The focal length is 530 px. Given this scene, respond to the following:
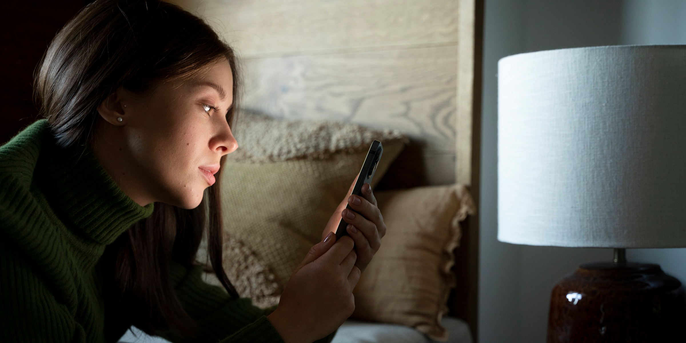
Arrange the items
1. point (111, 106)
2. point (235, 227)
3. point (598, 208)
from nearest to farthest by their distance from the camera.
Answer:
point (111, 106) → point (598, 208) → point (235, 227)

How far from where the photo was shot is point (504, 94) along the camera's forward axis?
1.02 metres

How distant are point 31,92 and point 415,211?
100 centimetres

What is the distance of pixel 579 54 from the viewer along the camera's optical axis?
90cm

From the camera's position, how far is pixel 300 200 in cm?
134

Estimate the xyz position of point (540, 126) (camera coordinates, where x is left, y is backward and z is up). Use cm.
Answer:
(-35, -94, 8)

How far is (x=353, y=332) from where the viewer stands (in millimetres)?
1159

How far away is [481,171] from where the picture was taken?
1770 millimetres

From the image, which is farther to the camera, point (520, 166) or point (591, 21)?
point (591, 21)

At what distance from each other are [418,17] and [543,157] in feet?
2.55

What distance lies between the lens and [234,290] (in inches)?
40.4

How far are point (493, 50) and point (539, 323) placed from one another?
889 millimetres

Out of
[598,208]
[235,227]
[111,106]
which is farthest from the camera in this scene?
[235,227]

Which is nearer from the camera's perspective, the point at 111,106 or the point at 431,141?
the point at 111,106

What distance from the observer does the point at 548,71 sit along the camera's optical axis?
0.92 metres

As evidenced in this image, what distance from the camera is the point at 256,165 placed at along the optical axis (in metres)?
1.39

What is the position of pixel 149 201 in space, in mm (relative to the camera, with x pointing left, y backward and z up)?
(296, -805, -45)

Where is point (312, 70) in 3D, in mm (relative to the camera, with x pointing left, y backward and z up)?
(99, -1698, 326)

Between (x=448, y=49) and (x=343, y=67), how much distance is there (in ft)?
1.09

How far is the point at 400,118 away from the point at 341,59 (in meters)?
0.27

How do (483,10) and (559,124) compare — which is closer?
(559,124)

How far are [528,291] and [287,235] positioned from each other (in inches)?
33.5

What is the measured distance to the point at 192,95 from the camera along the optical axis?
77cm
